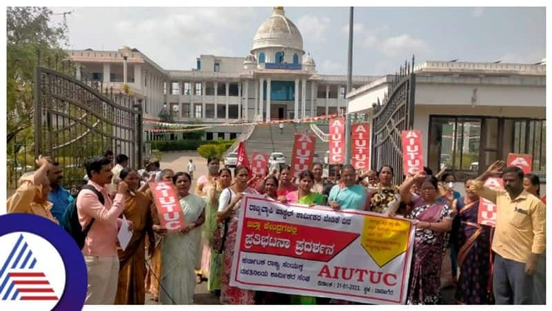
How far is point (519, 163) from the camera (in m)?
4.887
